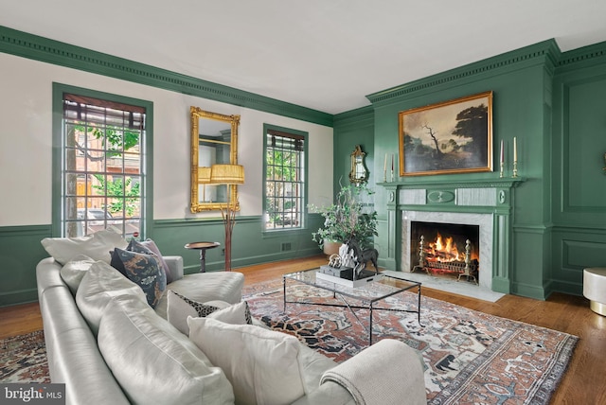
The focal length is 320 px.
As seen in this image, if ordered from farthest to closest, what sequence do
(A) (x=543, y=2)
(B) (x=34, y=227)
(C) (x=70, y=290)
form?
(B) (x=34, y=227), (A) (x=543, y=2), (C) (x=70, y=290)

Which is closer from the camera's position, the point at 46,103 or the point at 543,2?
the point at 543,2

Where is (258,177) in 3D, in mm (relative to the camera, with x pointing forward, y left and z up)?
(5531, 761, 434)

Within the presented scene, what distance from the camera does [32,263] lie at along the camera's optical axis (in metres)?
3.58

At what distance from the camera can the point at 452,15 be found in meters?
3.04

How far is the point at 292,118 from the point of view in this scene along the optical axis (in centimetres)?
602

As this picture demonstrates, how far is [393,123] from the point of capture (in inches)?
202

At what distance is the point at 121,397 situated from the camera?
729mm

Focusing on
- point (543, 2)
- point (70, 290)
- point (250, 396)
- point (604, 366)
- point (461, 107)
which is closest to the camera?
point (250, 396)

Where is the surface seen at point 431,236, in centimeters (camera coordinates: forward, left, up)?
(492, -197, -52)

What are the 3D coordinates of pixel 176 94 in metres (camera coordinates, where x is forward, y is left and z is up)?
(4.57, 1.80, 1.55)

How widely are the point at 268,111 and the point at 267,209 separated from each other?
68.7 inches

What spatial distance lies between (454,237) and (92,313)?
15.1 ft

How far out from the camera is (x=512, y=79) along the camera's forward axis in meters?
3.90

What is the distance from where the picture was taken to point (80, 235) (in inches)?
154

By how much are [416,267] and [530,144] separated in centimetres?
226

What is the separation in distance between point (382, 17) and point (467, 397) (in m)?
3.16

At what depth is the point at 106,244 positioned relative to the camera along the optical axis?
2.51 meters

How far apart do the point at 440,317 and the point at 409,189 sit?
2.27 metres

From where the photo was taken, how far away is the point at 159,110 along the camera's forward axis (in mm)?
4410

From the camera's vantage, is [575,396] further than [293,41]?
No

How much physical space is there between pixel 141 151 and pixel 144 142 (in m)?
0.13

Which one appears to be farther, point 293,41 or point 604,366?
point 293,41
